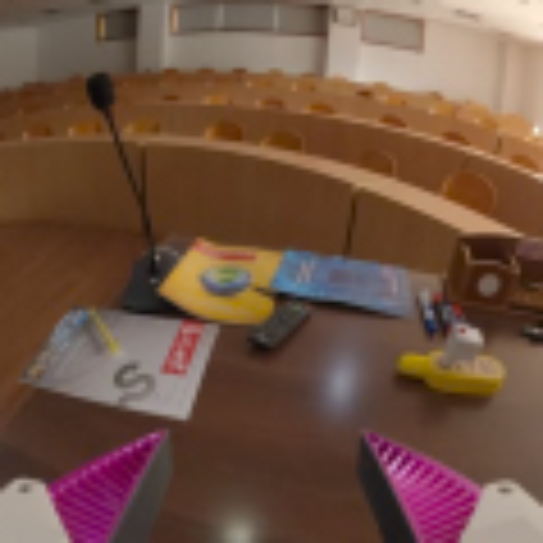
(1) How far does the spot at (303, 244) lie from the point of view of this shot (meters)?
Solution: Approximately 2.360 meters
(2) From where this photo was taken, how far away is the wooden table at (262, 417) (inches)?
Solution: Approximately 19.9 inches
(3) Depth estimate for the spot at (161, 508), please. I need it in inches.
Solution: Approximately 14.6 inches
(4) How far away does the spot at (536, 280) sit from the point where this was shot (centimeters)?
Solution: Approximately 81.1 centimeters
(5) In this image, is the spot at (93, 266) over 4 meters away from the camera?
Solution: No
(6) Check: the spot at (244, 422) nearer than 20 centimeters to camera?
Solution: No
